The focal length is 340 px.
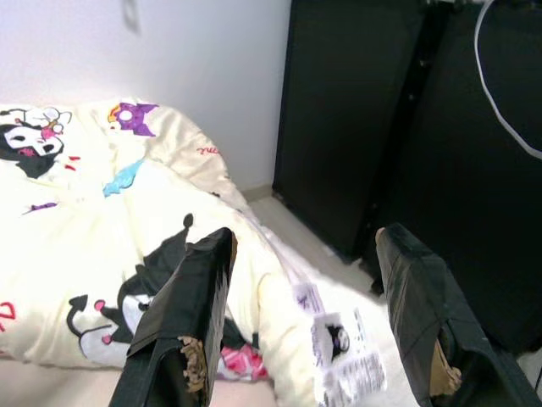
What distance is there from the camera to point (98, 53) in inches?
34.30

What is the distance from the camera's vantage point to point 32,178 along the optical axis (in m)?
0.637

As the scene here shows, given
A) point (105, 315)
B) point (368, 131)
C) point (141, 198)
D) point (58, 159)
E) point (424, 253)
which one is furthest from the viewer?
point (368, 131)

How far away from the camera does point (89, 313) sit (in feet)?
1.256

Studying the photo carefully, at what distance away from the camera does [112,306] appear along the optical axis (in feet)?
1.262

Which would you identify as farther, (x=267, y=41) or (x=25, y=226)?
(x=267, y=41)

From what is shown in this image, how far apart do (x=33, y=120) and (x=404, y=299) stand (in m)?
0.886

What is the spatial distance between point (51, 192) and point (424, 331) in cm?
69.2

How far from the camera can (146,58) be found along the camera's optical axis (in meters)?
0.931

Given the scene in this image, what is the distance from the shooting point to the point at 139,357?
6.2 cm

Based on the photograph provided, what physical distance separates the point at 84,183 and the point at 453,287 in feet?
2.303

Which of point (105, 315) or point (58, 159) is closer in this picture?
point (105, 315)

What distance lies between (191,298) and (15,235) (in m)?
0.493

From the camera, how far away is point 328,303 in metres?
0.407

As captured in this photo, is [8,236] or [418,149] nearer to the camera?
[8,236]

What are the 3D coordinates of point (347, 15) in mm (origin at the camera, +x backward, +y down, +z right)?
(-886, -474, 200)

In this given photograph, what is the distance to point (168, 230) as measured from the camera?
463 mm

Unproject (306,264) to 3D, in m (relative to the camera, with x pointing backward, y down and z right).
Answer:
(-0.463, 0.089, 0.049)

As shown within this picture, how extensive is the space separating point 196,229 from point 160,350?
40.2 cm

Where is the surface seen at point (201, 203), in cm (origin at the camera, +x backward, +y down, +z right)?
(-48.3, 0.7, -9.8)

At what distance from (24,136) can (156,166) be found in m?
0.372

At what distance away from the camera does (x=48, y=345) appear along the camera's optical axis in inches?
15.43

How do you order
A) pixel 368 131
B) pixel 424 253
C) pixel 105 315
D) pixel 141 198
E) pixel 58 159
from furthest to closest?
pixel 368 131 > pixel 58 159 > pixel 141 198 > pixel 105 315 > pixel 424 253
